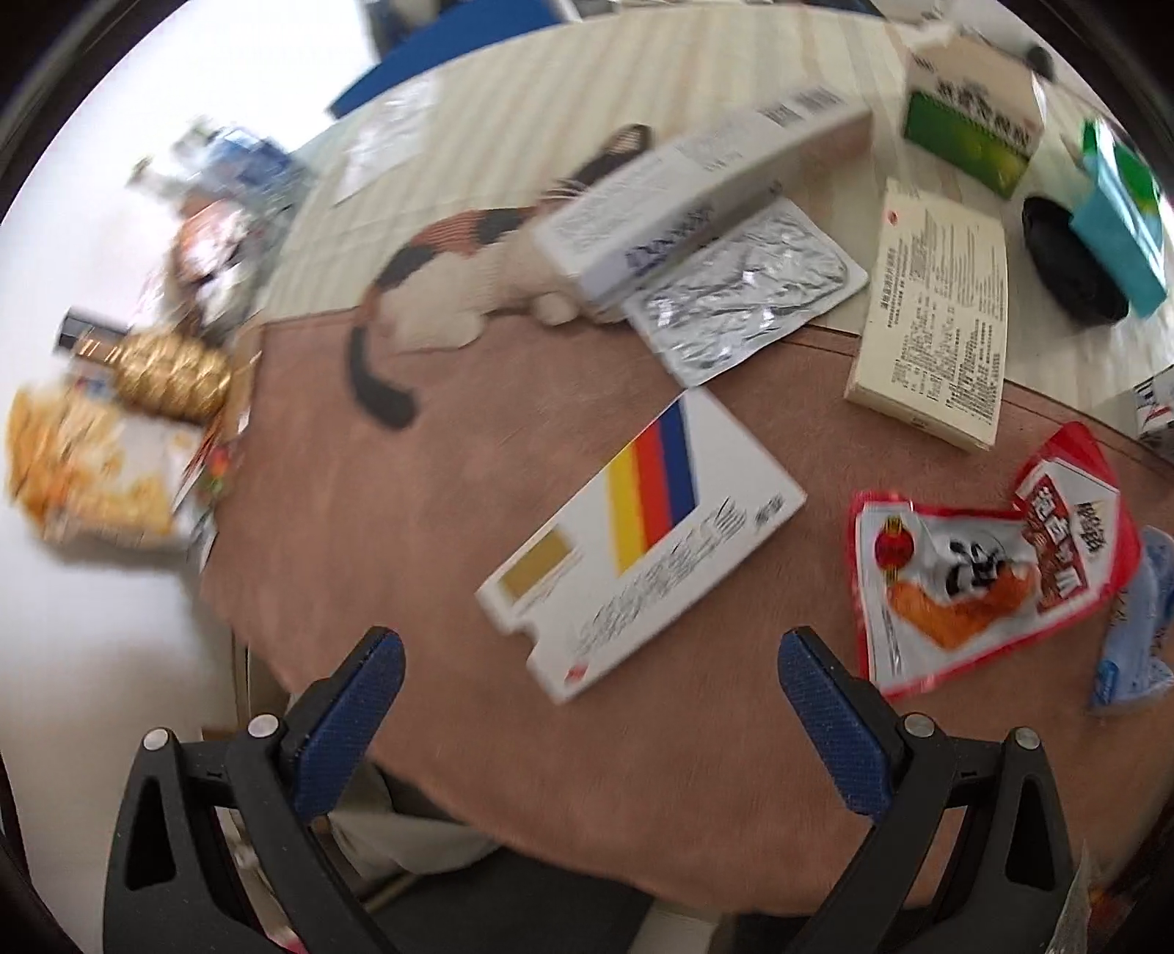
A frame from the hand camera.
> If this photo were printed mirror-reversed across a two-page spread, which page would the red snack wrapper be on, left or right?
A) left
B) right
A) left
> Which way should the wrist camera pan, right or left, to push the red snack wrapper out of the image soonest?
A) left
B) right
A) left
